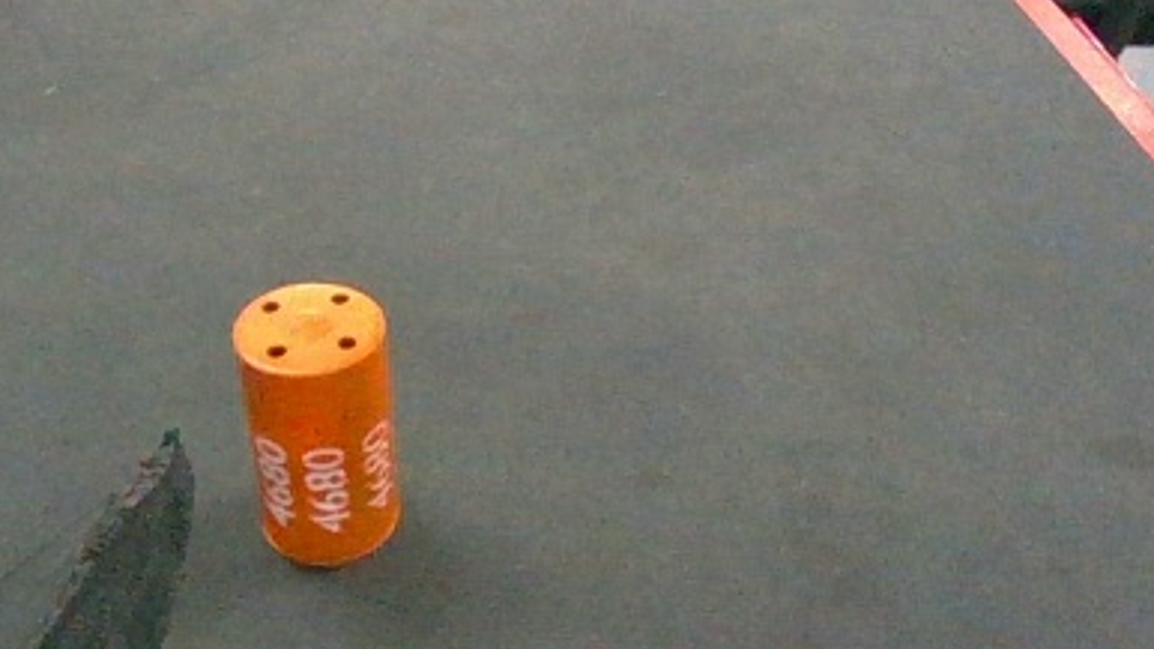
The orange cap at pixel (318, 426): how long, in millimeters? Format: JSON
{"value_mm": 91}
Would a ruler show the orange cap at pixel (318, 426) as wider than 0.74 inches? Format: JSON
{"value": true}
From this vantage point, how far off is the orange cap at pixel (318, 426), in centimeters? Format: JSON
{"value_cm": 35.0}
